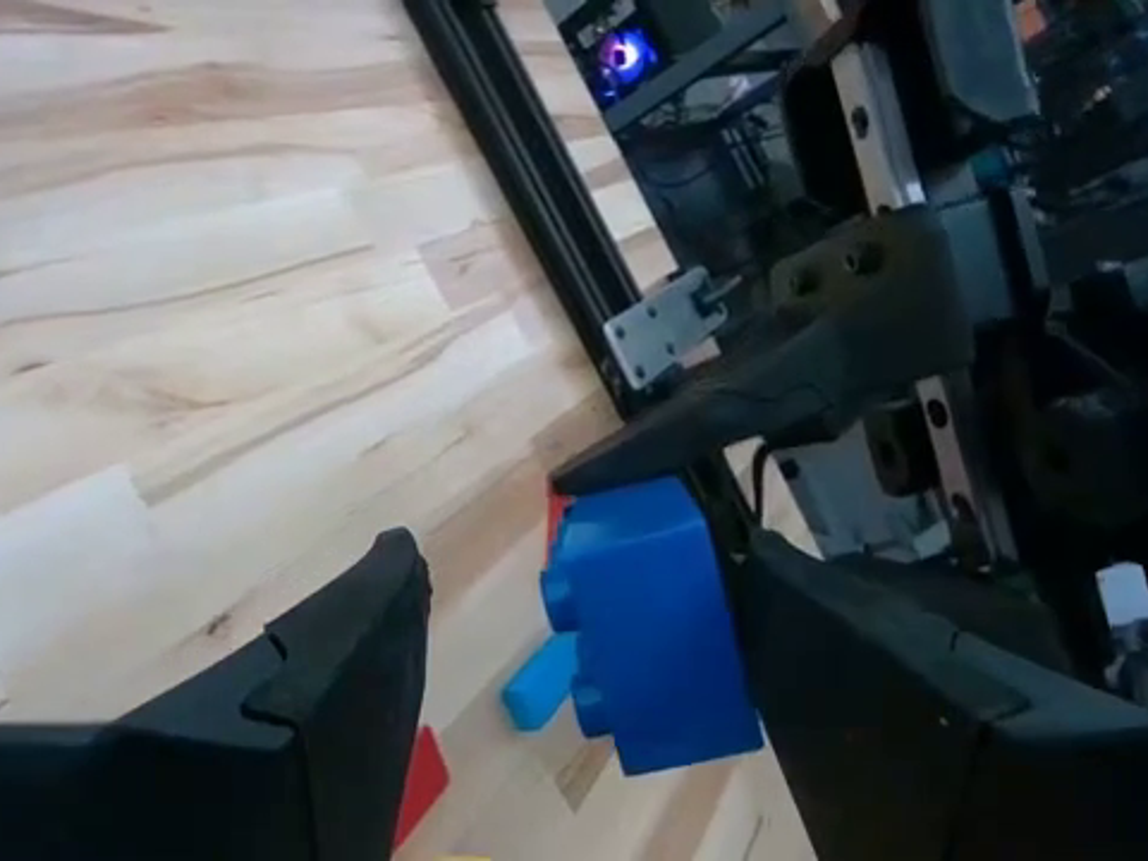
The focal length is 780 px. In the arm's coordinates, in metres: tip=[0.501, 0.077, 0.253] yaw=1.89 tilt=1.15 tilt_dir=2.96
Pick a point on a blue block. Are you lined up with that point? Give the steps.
Blue block: pixel (630, 577)
Where the gripper would land if lowered straight down: (578, 571)
Gap right in the image ≈ 0.000 m
Gap up in the image ≈ -0.003 m
Image right, in the arm's axes = (cos(yaw), sin(yaw)) = (cos(1.89), sin(1.89)) = (-0.314, 0.949)
Image up, in the arm's axes = (-sin(yaw), cos(yaw)) = (-0.949, -0.314)
Move = gap right × image right + gap up × image up = 0.000 × (-0.314, 0.949) + (-0.003) × (-0.949, -0.314) = (0.003, 0.001) m
Goal = tip + move = (0.501, 0.077) + (0.003, 0.001) = (0.504, 0.078) m
Distance to move = √(0.003² + 0.001²) = 0.003 m
Lined up (within 0.02 m)? 0.003 < 0.02, so yes
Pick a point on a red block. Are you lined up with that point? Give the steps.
Red block: pixel (429, 778)
Where the gripper would land if lowered straight down: (578, 571)
Gap right in the image ≈ 0.161 m (measured in the arm's xy plane; from this camera angle, the point appears left of the landing spot)
Gap up in the image ≈ 0.016 m (measured in the arm's xy plane; from this camera angle, the point appears below the landing spot)
Image right, in the arm's axes = (cos(yaw), sin(yaw)) = (cos(1.89), sin(1.89)) = (-0.314, 0.949)
Image up, in the arm's axes = (-sin(yaw), cos(yaw)) = (-0.949, -0.314)
Move = gap right × image right + gap up × image up = 0.161 × (-0.314, 0.949) + 0.016 × (-0.949, -0.314) = (-0.066, 0.148) m
Goal = tip + move = (0.501, 0.077) + (-0.066, 0.148) = (0.435, 0.225) m
Distance to move = √((-0.066)² + 0.148²) = 0.162 m
Lined up (within 0.02 m)? 0.162 ≥ 0.02, so no
